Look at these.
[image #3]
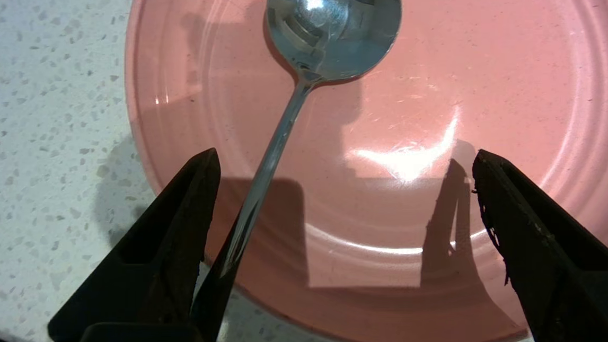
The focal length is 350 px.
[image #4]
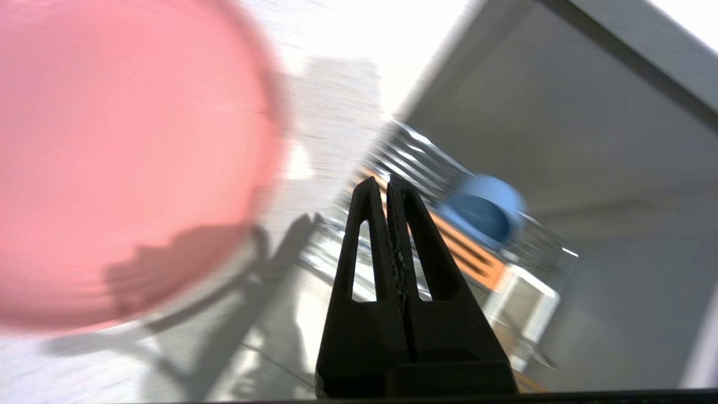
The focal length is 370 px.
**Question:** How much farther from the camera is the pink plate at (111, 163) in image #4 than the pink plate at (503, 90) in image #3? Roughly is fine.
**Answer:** 0.07 m

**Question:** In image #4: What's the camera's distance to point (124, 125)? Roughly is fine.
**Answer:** 0.21 m

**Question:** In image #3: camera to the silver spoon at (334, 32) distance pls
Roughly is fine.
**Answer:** 0.13 m

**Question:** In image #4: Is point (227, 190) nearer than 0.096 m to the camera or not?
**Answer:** no

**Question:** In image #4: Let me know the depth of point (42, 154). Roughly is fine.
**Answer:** 0.20 m

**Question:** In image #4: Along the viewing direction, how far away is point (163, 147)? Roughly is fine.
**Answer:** 0.21 m

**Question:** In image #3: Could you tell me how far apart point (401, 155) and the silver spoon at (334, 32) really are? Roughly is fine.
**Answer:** 0.05 m

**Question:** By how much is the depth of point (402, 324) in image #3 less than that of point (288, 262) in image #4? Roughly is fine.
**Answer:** 0.10 m

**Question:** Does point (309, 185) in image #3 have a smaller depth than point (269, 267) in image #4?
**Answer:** yes

